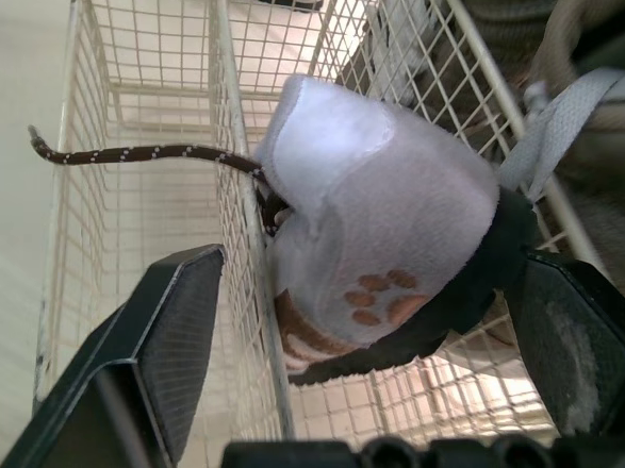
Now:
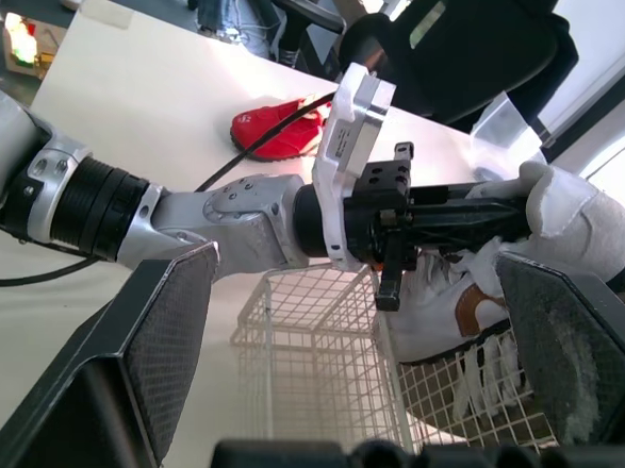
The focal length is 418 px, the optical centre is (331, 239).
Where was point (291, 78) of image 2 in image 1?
out of view
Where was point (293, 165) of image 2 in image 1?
out of view
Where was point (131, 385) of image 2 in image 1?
on the gripper
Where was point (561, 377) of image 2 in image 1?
on the gripper
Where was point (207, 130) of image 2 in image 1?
out of view
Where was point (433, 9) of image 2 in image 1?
out of view
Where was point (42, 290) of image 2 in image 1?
out of view
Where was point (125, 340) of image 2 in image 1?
on the gripper
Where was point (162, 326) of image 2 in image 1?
on the gripper
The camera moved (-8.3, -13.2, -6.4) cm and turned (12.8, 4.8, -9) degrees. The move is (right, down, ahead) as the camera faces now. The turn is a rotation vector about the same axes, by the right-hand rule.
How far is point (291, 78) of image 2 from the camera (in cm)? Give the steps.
Match in image 1: out of view, so can't triangulate
Depth by eye ≈ 62.4 cm
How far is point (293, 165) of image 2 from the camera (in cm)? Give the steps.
Match in image 1: out of view, so can't triangulate
Depth by eye ≈ 51.2 cm
